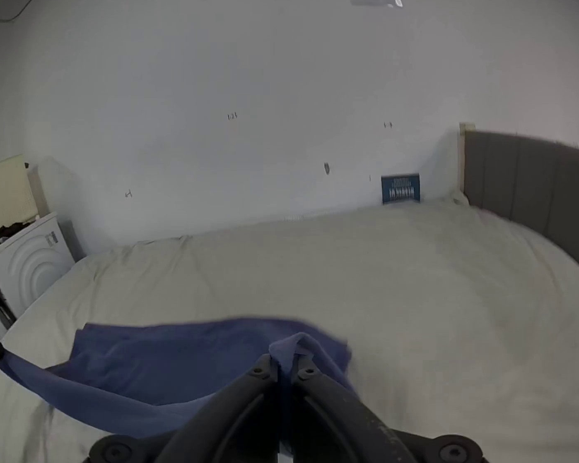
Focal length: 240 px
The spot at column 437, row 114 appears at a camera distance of 31.4 inches.
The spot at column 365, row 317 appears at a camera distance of 14.6 inches.
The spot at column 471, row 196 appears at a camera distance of 28.9 inches.
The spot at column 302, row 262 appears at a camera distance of 23.3 inches.
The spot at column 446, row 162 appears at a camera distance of 34.2 inches.
